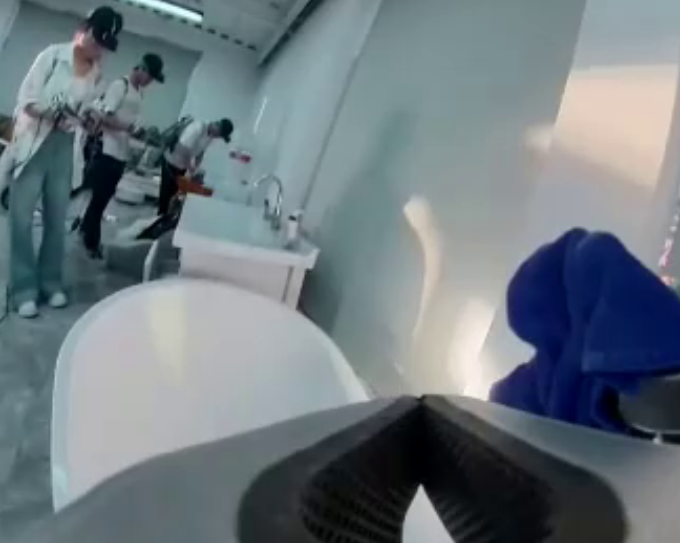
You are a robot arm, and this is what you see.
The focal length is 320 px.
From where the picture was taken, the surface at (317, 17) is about 2.295 metres away.
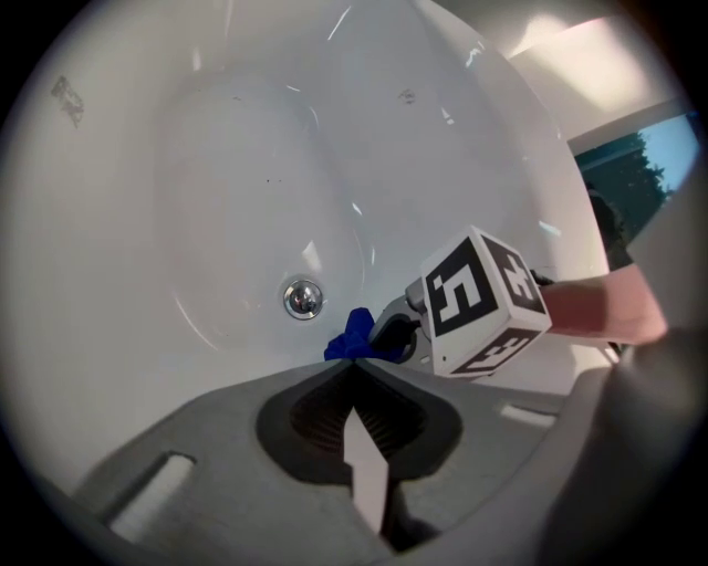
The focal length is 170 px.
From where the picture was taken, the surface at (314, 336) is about 0.262 metres away.
